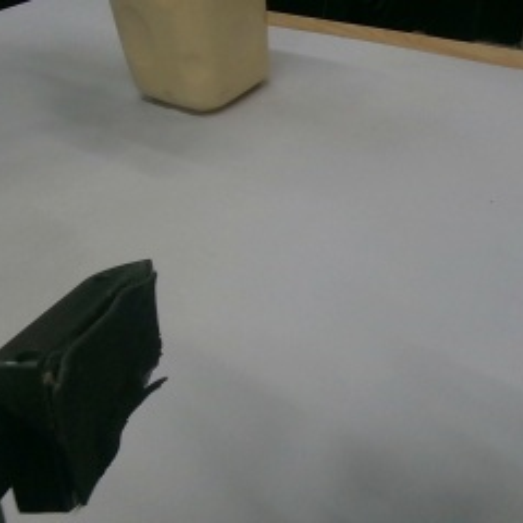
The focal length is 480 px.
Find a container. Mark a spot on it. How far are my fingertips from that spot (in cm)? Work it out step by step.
Where the fingertips would meet: pixel (344, 288), depth ≈ 11.2 cm
Container: pixel (197, 49), depth ≈ 29.4 cm
Ahead = object depth - fingertip depth = 29.4 - 11.2 = 18.2 cm
Right of the fingertips ≈ -7.7 cm
Down from the fingertips ≈ -13.9 cm
Distance = √(ahead² + right² + down²) = √(18.2² + (-7.7)² + (-13.9)²) = 24.2 cm
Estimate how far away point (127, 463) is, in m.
0.156
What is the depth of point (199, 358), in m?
0.185
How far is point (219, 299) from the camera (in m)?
0.206
